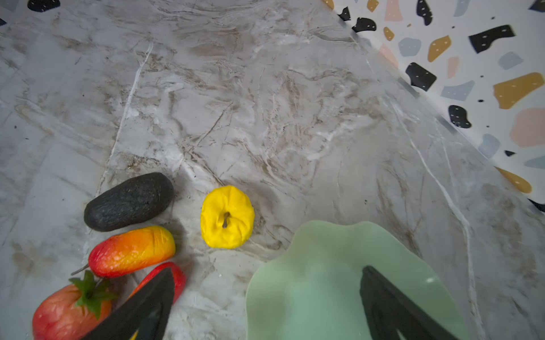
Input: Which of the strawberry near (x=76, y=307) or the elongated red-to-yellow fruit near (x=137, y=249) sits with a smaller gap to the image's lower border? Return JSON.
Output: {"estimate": "the strawberry"}
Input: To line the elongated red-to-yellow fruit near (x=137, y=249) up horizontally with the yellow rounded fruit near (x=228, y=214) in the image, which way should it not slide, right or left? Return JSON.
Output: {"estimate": "left"}
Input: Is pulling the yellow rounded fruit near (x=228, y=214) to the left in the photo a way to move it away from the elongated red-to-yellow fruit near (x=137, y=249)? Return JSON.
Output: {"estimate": "no"}
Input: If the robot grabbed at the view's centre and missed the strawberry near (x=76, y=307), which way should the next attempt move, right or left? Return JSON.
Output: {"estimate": "left"}
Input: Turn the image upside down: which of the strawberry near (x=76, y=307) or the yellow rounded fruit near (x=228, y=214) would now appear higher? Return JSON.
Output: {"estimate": "the strawberry"}
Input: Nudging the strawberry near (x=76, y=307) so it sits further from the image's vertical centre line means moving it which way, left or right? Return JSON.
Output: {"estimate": "left"}
